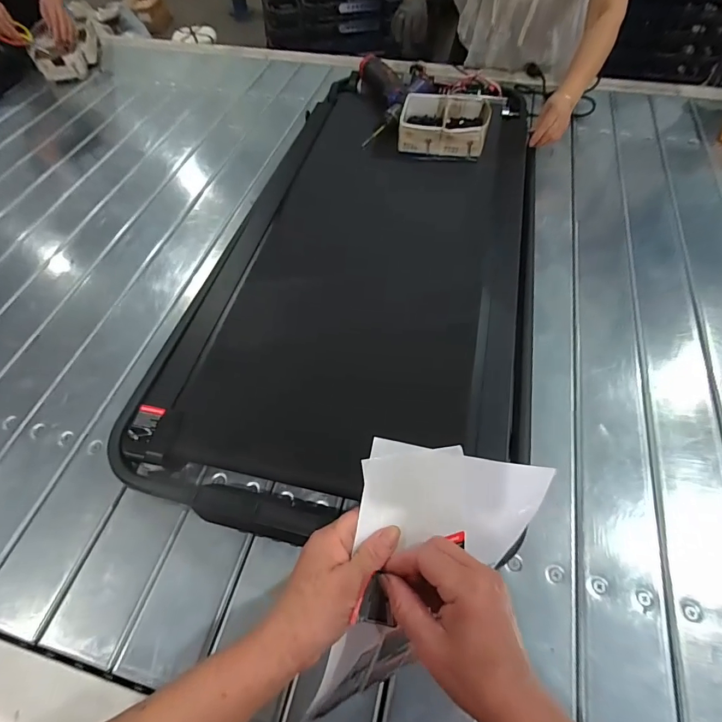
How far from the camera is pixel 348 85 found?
108.1cm

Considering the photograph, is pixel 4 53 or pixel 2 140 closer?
pixel 2 140

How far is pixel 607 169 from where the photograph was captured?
1.016 metres

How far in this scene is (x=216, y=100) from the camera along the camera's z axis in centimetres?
129.2

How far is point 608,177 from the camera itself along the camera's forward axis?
99.2 cm

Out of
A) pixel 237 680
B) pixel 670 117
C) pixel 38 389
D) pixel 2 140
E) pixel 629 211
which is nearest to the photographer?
pixel 237 680

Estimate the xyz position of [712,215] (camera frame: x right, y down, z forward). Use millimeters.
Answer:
(763, -314, 901)

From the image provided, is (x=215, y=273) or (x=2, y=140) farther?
(x=2, y=140)

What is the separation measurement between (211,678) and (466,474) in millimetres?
213

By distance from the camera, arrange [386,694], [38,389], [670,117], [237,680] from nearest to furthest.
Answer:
[237,680] < [386,694] < [38,389] < [670,117]

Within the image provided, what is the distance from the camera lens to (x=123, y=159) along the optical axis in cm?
113.3

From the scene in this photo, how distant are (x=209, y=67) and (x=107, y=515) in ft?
4.828

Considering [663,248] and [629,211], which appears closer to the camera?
[663,248]

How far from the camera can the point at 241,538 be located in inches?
21.20

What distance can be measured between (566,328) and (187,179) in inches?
37.20

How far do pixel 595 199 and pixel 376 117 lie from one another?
0.544 m

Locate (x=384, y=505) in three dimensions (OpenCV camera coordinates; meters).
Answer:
(0.018, 0.110, 0.316)

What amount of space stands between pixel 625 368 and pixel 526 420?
239 millimetres

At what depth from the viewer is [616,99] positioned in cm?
118.6

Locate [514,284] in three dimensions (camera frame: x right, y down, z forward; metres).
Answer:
(0.260, -0.130, 0.706)

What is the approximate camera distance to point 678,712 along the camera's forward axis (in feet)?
1.425

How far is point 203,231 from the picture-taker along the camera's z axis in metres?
0.906

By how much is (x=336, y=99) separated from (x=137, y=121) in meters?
0.636
